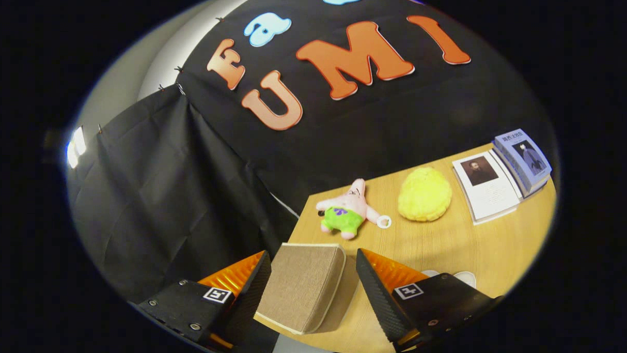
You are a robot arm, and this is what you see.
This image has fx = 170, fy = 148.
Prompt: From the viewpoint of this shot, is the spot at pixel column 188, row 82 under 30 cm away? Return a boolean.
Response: false

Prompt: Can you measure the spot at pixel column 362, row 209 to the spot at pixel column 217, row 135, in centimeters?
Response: The direct distance between the spot at pixel column 362, row 209 and the spot at pixel column 217, row 135 works out to 96.5 cm.

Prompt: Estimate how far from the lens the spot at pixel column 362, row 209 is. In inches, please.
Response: In camera coordinates, the spot at pixel column 362, row 209 has a depth of 20.8 in.

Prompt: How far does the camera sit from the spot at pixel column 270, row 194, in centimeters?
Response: From the lens, the spot at pixel column 270, row 194 is about 114.9 cm away.

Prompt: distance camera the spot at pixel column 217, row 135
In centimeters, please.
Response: The spot at pixel column 217, row 135 has a depth from the camera of 92.4 cm.

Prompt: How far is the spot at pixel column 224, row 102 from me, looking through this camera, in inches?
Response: In this image, the depth of the spot at pixel column 224, row 102 is roughly 30.3 in.

